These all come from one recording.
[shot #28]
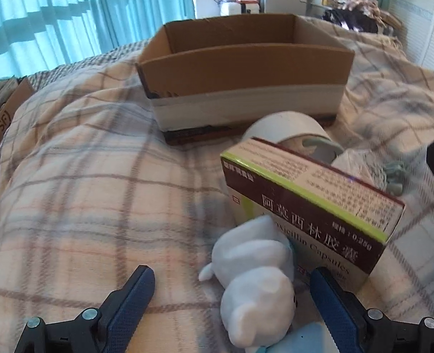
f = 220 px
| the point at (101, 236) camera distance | 11.2 centimeters |
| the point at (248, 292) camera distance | 8.3 centimeters |
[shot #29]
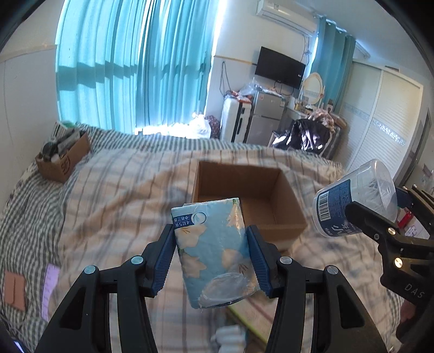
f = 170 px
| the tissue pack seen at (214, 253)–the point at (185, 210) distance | 3.5 centimeters |
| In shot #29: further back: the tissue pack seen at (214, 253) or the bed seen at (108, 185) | The bed |
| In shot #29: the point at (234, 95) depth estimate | 182.8 centimeters |
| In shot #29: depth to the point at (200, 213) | 11.3 centimeters |
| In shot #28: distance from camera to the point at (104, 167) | 15.8 centimeters |
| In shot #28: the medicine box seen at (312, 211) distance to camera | 9.0 centimeters |
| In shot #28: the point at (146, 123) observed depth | 26.0 centimeters |
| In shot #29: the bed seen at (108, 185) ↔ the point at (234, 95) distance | 192.7 centimeters |
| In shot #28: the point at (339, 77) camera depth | 19.7 centimeters |
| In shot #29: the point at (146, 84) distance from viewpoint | 181.7 centimeters |
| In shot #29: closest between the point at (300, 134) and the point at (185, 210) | The point at (185, 210) |
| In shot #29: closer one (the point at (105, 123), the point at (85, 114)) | The point at (85, 114) |
